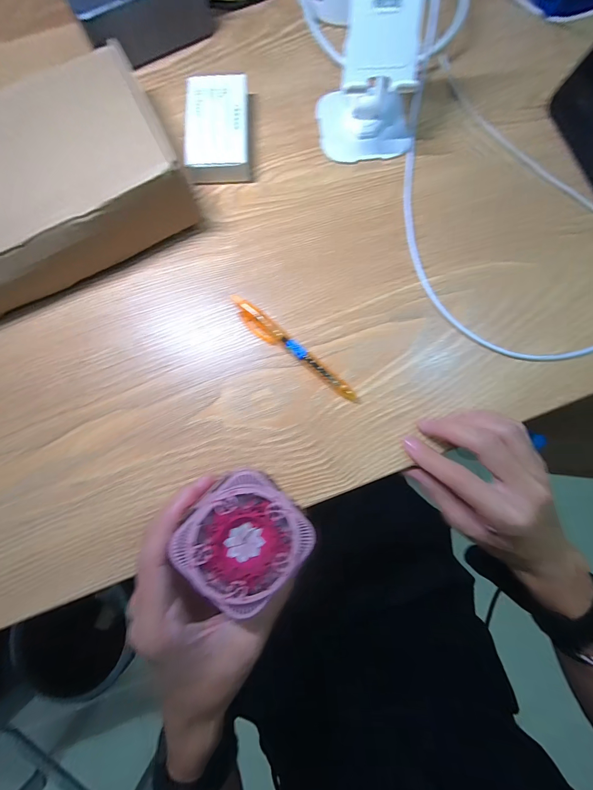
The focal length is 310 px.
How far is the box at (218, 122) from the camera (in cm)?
30.5
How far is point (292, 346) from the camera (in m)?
0.263
